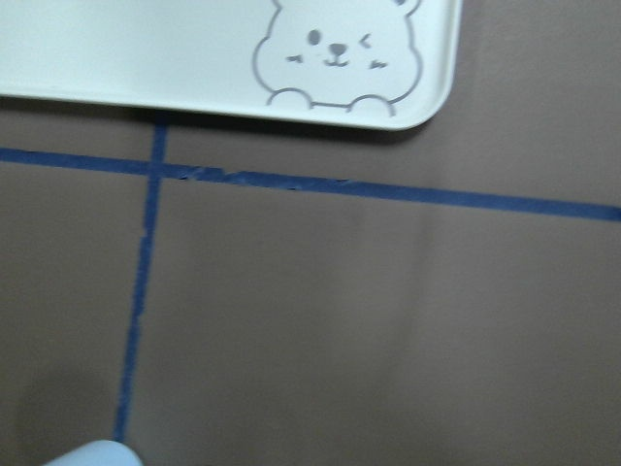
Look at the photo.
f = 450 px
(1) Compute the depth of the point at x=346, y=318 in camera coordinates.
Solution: About 11.8 inches.
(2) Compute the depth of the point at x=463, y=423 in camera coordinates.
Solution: About 11.5 inches.
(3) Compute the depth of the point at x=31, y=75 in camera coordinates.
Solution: About 12.6 inches.
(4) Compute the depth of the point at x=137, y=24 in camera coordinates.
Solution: About 12.4 inches.
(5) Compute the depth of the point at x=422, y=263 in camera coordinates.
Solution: About 11.7 inches.
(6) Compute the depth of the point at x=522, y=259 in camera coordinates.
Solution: About 11.5 inches.
